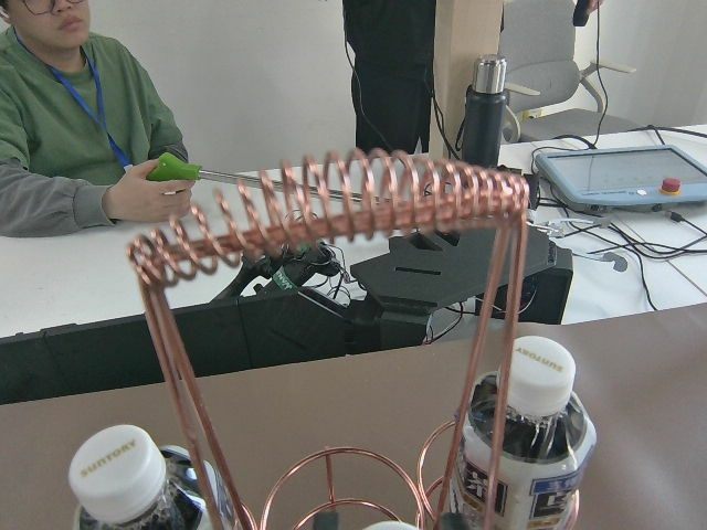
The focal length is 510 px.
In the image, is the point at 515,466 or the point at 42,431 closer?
the point at 515,466

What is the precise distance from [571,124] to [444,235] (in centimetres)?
175.4

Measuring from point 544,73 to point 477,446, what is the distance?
2253 millimetres

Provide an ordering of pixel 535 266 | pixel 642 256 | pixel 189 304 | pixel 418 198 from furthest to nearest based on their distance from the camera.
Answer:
pixel 642 256
pixel 189 304
pixel 535 266
pixel 418 198

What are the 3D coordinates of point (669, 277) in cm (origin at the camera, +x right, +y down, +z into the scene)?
(48.0, 1.5, 77.9)

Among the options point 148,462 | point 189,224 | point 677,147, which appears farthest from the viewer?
point 677,147

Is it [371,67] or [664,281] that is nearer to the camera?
[664,281]

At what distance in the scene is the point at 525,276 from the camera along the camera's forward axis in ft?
1.922

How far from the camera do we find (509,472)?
0.225 m

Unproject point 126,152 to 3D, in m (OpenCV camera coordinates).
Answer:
(-0.547, -0.277, 1.235)

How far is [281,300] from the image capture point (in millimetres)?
531

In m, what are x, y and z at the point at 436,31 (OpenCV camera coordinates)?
(0.157, -0.450, 0.976)

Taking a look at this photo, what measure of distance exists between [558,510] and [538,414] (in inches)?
2.27

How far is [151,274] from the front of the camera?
11.1 centimetres

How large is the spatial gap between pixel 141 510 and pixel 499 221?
163mm

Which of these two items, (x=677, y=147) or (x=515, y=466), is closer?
(x=515, y=466)

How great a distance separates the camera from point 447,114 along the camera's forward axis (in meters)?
0.993

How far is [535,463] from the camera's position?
22.1cm

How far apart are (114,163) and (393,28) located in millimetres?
731

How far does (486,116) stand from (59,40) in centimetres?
85.1

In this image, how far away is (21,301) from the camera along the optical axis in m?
0.786

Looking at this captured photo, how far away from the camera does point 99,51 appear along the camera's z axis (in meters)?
1.171

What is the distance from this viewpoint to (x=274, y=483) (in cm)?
41.0
